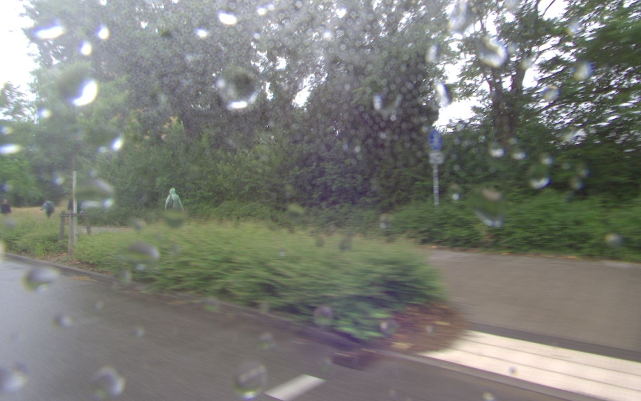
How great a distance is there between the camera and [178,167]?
1994 centimetres

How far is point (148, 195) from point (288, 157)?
936cm

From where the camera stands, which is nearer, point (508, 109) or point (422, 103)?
point (508, 109)

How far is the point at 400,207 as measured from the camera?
1334cm

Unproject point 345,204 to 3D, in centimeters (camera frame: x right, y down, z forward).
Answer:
(83, 11, 1391)

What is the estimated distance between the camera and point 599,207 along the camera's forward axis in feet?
29.6

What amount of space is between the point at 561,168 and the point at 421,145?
4.22m

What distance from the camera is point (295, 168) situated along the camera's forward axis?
14940 mm

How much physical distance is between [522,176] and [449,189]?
1.99 metres

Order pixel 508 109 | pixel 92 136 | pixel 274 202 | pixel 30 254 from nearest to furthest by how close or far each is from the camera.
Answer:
pixel 92 136
pixel 30 254
pixel 508 109
pixel 274 202

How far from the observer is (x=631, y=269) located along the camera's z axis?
24.8 feet

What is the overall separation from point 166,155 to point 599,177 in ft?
62.7

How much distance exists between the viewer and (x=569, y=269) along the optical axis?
766cm

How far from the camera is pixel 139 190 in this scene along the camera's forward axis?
22.0 meters

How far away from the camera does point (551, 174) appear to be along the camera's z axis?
10440 mm

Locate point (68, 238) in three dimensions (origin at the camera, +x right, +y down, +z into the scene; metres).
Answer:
(-7.20, 1.03, 12.40)

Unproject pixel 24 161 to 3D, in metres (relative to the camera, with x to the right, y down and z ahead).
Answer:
(-32.10, -4.05, 47.02)

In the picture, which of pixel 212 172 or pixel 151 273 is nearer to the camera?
pixel 151 273

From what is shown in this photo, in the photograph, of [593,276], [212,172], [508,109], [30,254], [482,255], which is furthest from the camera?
[212,172]

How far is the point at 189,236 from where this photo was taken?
23.9 ft

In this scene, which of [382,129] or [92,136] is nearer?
[92,136]

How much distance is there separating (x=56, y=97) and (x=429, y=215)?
406 inches

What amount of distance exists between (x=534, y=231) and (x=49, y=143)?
12019mm
